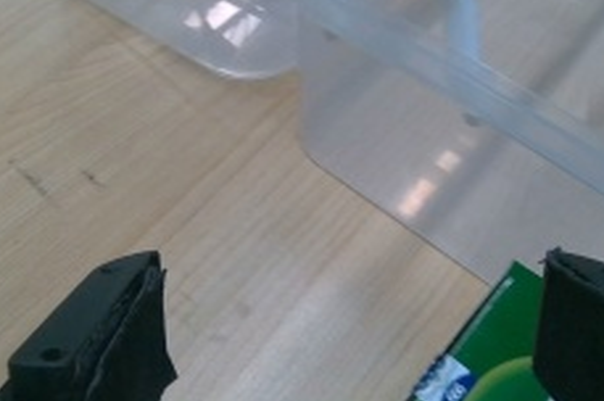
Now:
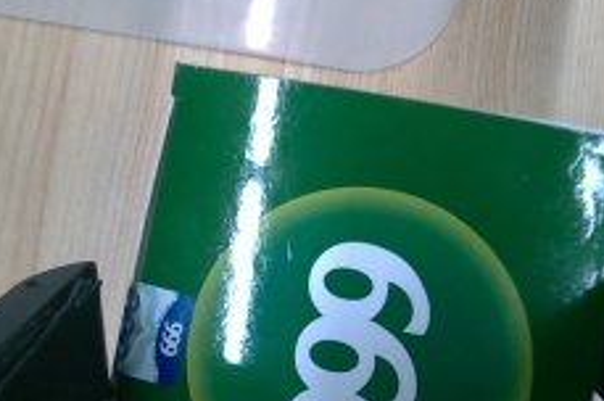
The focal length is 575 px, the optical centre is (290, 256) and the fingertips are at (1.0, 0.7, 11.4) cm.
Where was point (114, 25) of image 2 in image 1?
[403, 218]
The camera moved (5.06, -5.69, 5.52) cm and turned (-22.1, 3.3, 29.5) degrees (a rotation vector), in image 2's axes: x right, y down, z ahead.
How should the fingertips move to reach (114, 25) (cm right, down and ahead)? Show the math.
Same point in image 1: (403, 218)
Lens distortion: small
With the camera's turn undone = (403, 218) rotated by (22.1, -3.3, -29.5) degrees = (284, -62)
Shift in x = 284 - 114 = 170 px
Pixels from centre = 284 - 290 = -6 px
Depth = (focal length · move right - pixels from centre · move ahead) / shift = (575 · 5.06 - (-6) · 5.52) / 170 = (2909.5 - (-33.12)) / 170 = 2942.62 / 170 = 17.3 cm
Right of the camera = (x - centre x) · depth / focal length = (114 - 290) · 17.3 / 575 = -5.3 cm
Down from the camera = (y - centre y) · depth / focal length = (25 - 256) · 17.3 / 575 = -7.0 cm
From the fingertips = (right, down, depth) - fingertips = (-5.3, -7.0, 17.3) - (1.0, 0.7, 11.4) = (-6.3, -7.7, 5.9) cm
Would the fingertips close on that exact spot? no
